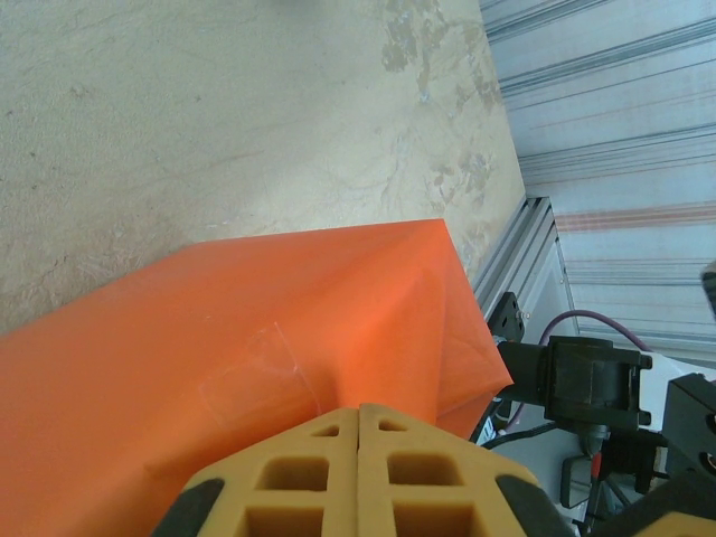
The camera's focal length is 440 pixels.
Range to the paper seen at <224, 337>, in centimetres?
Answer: Approximately 9.6 cm.
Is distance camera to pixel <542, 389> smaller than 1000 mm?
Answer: Yes.
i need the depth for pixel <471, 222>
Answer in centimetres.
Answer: Approximately 47.3 cm.
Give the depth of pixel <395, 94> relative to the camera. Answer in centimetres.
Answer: Maybe 36.8 cm.
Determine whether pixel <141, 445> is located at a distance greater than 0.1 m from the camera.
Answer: No.
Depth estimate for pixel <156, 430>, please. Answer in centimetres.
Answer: Approximately 7.4 cm.
